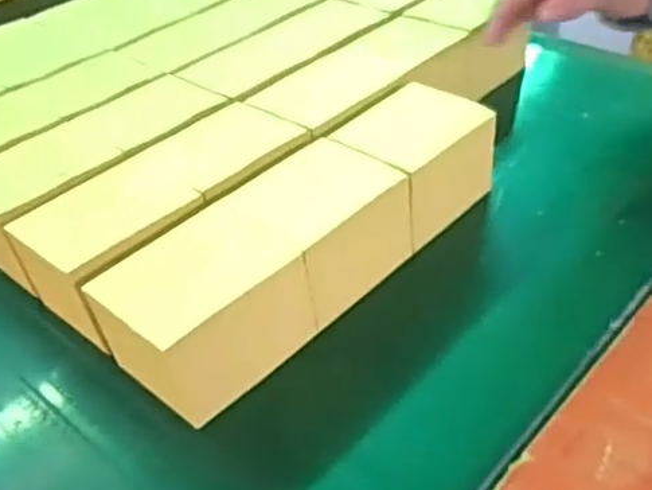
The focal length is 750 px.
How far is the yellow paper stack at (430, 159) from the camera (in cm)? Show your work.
Endpoints: (330, 135), (490, 188)
Physical size ≈ 19.7 cm
Size in the image = √((490 − 330)² + (188 − 135)²) = 169 px
Depth = focal length × physical size / size in the image = 750 × 19.7 / 169 = 87.4 cm
